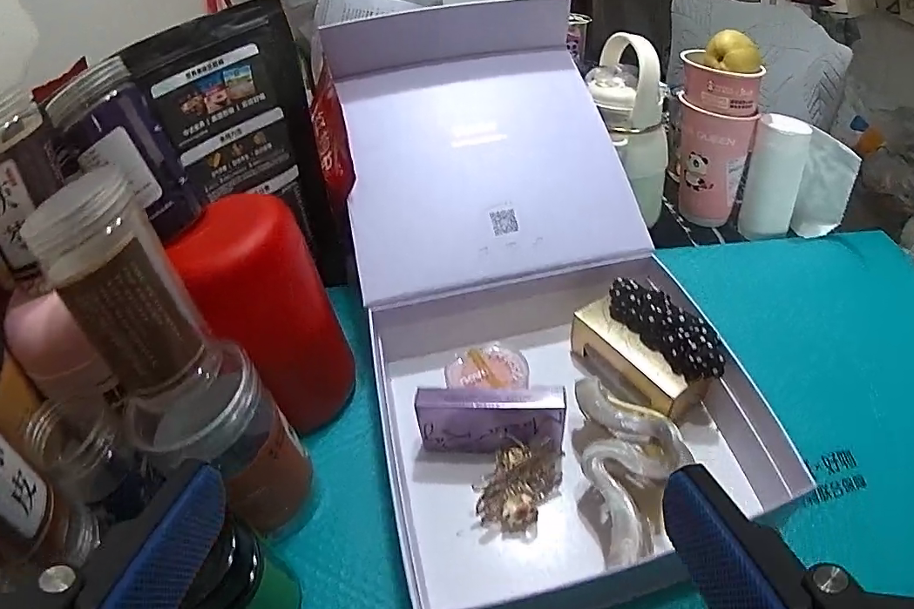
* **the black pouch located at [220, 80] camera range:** 33.8 cm
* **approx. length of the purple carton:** 8.8 cm
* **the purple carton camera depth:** 31.5 cm
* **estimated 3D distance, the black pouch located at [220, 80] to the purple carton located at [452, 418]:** 28.5 cm
